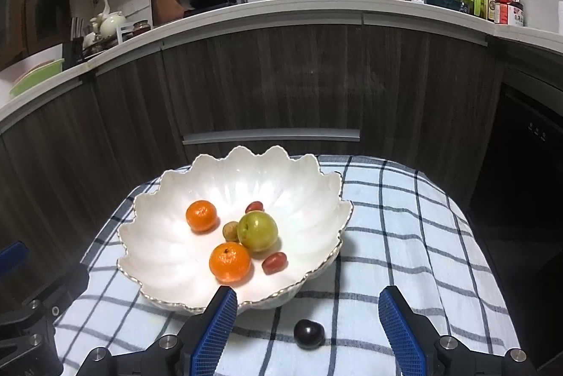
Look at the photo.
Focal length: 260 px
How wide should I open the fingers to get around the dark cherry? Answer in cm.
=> 2.9
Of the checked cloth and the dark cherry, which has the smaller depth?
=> dark cherry
